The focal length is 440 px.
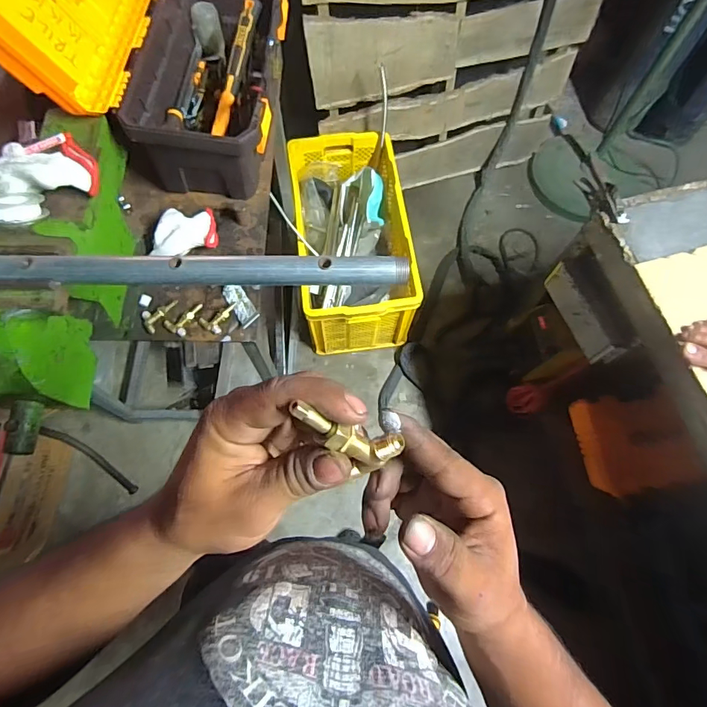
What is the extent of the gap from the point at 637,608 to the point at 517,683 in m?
1.17

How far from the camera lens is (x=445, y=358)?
1.50 m

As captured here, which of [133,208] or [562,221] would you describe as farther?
[562,221]

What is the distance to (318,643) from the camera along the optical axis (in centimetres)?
27.7

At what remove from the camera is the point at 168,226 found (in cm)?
71.9

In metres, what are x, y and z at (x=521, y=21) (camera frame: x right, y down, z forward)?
(0.513, -1.014, 1.337)

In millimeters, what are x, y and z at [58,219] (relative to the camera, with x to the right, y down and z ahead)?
(-382, -173, 567)

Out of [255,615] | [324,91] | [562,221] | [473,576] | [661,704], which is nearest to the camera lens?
[473,576]

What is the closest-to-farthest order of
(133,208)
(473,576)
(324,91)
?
(473,576), (133,208), (324,91)

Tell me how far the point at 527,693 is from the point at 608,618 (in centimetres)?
119.4

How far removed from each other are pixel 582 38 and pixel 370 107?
2.375 ft

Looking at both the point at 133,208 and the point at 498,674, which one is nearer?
the point at 498,674

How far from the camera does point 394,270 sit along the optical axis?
1.550 ft

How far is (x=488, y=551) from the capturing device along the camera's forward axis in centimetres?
23.6

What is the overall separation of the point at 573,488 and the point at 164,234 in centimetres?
126.0

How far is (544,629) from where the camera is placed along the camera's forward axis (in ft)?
0.90

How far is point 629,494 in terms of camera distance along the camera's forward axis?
1153 millimetres

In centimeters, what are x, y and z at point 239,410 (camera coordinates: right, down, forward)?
(-5.5, 2.8, 21.3)

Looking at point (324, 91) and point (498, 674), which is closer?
point (498, 674)

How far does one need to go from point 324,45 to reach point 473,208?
2.792ft

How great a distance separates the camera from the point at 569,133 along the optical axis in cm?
199.4

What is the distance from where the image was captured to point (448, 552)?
0.21m

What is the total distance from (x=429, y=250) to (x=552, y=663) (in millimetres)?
1561
